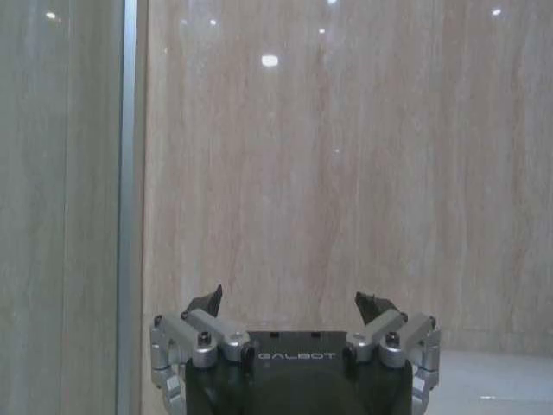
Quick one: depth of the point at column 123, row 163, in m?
Its depth is about 0.540m.
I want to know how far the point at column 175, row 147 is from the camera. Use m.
It's about 0.581m away.
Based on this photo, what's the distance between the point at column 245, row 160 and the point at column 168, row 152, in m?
Roughly 0.162m.
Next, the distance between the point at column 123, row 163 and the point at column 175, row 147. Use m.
Estimated: 0.099m.
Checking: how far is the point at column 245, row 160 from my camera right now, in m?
It's 0.576m away.
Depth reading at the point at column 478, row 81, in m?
Depth: 0.572m.
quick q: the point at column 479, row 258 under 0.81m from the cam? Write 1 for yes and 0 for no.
1
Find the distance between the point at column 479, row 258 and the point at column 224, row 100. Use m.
I'd say 0.580m.
